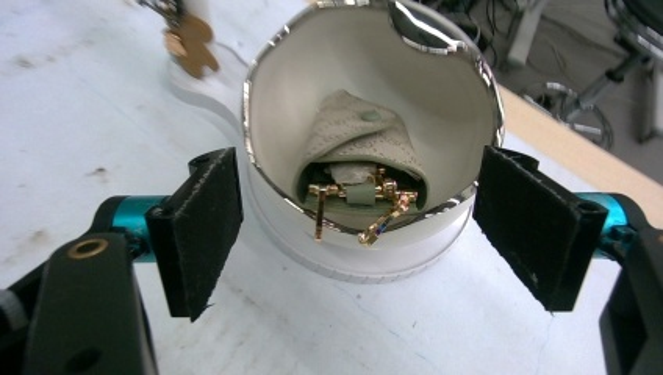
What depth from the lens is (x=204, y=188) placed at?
8.4 cm

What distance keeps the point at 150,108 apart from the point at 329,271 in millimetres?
180

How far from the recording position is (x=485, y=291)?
0.737 feet

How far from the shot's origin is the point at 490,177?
0.328ft

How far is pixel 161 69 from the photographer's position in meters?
0.273

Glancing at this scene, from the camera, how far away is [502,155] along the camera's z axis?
95 millimetres

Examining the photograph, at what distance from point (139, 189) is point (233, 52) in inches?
5.20

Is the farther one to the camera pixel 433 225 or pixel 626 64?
pixel 626 64

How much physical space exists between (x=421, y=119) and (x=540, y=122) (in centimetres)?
20.7

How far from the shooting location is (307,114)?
0.198 metres

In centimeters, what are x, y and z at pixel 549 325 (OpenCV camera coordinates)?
(14.3, 9.1, 22.0)

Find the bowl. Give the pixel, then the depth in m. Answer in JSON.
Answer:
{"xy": [443, 100], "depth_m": 0.179}

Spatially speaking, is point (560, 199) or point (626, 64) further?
point (626, 64)

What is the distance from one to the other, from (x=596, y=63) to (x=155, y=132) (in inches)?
69.14

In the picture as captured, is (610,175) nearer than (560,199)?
No

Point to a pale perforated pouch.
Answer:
(355, 130)

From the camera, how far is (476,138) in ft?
0.536

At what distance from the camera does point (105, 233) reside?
0.071 metres

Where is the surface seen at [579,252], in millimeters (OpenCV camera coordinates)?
(52, 14, 71)
